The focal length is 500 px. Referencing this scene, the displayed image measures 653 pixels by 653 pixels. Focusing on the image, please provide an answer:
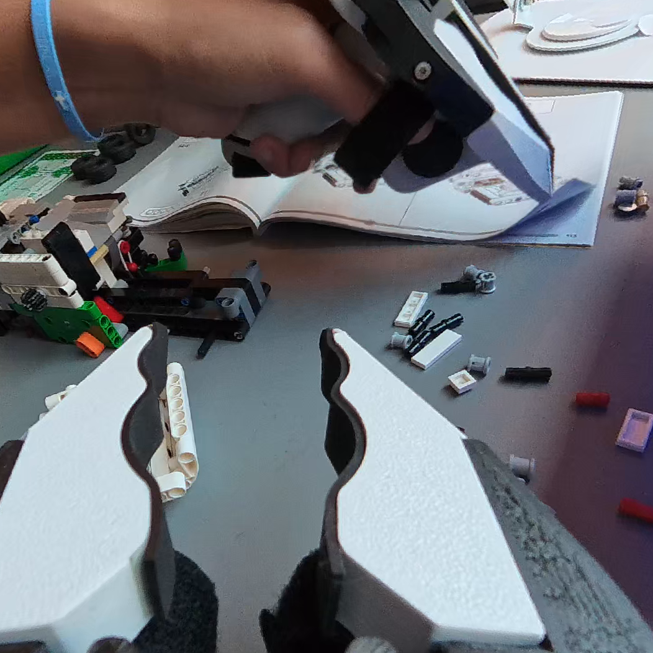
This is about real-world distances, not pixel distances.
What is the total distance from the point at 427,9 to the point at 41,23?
0.513 feet

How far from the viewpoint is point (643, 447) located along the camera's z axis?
185 mm

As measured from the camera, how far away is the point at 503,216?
30.5 cm

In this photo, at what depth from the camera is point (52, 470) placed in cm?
7.7

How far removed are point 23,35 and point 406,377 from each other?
0.731 ft

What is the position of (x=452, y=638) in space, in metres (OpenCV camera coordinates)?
(0.015, 0.039, 0.061)

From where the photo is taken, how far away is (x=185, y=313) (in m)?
0.28

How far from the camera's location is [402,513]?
78mm

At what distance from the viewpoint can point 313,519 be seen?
18.2 cm

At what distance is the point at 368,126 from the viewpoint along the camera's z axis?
9.09 inches

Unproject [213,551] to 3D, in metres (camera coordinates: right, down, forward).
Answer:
(-0.044, 0.087, 0.177)

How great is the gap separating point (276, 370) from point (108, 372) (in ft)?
0.47

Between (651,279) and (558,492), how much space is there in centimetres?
12.2

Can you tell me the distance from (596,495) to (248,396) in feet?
0.46

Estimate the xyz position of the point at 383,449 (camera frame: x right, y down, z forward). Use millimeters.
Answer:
(9, 23, 91)

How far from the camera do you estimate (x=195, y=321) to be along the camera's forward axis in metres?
0.28

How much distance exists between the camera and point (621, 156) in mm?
333
